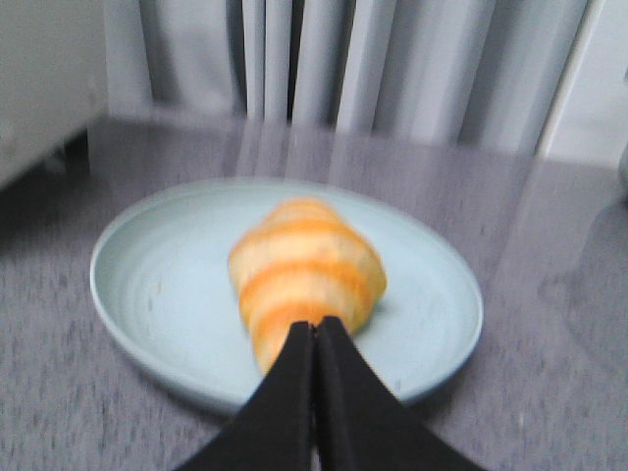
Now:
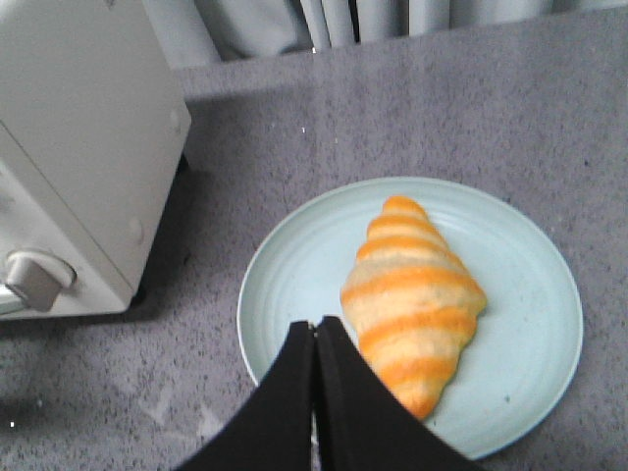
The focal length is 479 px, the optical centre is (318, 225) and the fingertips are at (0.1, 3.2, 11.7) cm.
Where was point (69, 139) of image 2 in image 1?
out of view
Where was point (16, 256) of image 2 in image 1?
out of view
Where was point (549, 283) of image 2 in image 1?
[449, 295]
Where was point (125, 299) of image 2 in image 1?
out of view
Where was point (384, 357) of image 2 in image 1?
[268, 300]
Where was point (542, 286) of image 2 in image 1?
[442, 297]
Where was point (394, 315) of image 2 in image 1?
[289, 260]
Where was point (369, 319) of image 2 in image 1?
[259, 264]
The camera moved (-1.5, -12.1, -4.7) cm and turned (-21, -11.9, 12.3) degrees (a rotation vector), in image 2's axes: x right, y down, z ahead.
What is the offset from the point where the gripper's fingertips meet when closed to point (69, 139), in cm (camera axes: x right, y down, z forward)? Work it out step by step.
Same point in image 1: out of view, so can't triangulate
Estimated depth ≈ 26.2 cm
Right of the camera ≈ -13.5 cm
Down from the camera ≈ -4.6 cm
Offset = (right, down, depth) - fingertips = (-13.5, -4.6, 26.2) - (0.1, 3.2, 11.7) = (-13.6, -7.8, 14.5) cm
If I closed now, would that point be between the fingertips? no
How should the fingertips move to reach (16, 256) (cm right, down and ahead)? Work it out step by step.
Same point in image 1: out of view, so can't triangulate
Estimated depth ≈ 26.5 cm
Right of the camera ≈ -16.5 cm
Down from the camera ≈ 1.7 cm
Offset = (right, down, depth) - fingertips = (-16.5, 1.7, 26.5) - (0.1, 3.2, 11.7) = (-16.6, -1.5, 14.8) cm
If I closed now, would that point be between the fingertips? no
